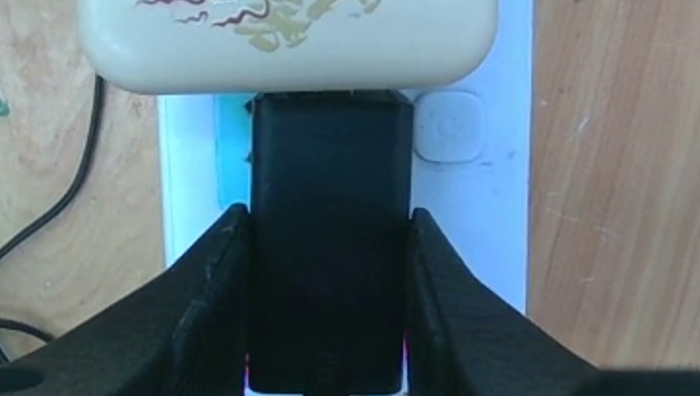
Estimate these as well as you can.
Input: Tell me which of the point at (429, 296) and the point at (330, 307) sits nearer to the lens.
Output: the point at (429, 296)
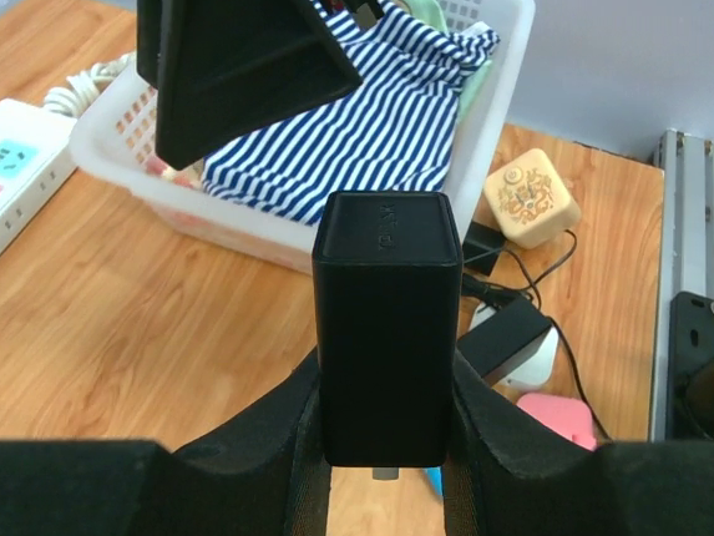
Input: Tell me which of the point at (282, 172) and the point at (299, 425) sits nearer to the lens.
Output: the point at (299, 425)
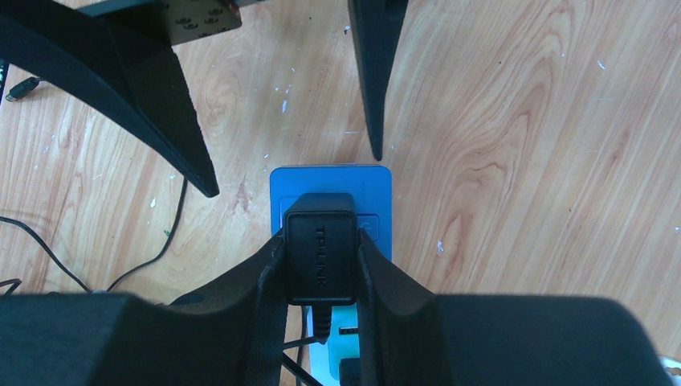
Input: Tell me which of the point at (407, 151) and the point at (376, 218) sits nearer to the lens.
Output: the point at (376, 218)
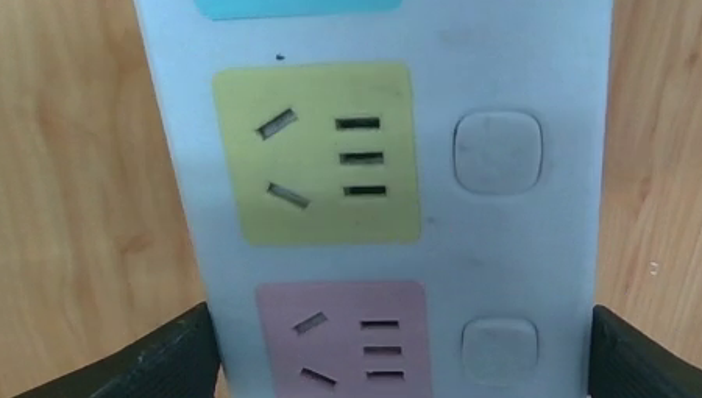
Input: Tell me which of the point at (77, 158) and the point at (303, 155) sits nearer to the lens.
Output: the point at (303, 155)
